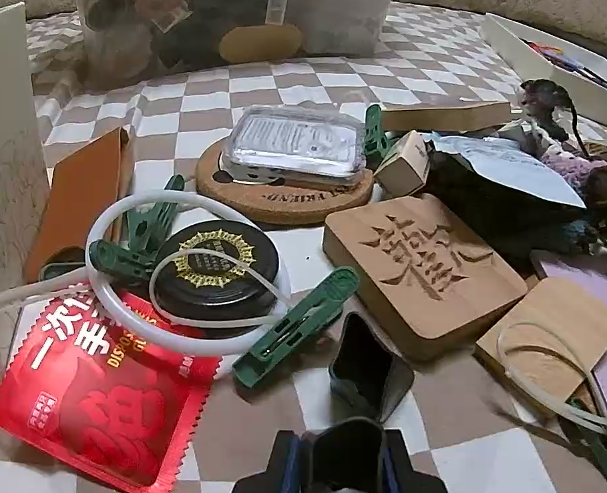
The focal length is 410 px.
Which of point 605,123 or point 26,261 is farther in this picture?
point 605,123

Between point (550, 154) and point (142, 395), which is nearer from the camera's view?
point (142, 395)

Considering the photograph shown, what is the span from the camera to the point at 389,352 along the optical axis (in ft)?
0.39

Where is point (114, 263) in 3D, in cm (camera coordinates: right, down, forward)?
(-6.4, 0.3, 13.0)

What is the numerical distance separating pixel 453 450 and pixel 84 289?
136 millimetres

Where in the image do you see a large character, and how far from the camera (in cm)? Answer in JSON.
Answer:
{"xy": [422, 269], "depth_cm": 15.8}

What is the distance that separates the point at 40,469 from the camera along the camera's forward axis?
0.318 ft

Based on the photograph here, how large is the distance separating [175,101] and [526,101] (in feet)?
0.85

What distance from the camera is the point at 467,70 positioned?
1.430 ft

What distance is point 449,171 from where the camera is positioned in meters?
0.20

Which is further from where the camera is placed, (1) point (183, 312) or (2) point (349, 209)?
(2) point (349, 209)

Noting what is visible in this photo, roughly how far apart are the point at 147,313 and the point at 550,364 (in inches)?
5.82

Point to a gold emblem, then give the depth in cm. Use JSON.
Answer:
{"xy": [216, 276], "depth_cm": 14.8}

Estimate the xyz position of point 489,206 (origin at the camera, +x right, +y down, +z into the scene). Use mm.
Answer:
(90, -23, 188)

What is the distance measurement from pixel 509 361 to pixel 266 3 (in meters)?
0.39

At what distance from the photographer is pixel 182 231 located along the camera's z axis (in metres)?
0.17

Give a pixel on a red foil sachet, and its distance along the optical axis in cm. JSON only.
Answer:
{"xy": [105, 408], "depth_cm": 10.8}

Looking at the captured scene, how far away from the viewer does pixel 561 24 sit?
30.56 inches

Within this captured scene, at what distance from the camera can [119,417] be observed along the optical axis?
0.11 m

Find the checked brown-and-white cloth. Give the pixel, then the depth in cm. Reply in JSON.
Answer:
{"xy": [473, 482], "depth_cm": 10.6}

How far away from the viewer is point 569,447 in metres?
0.11
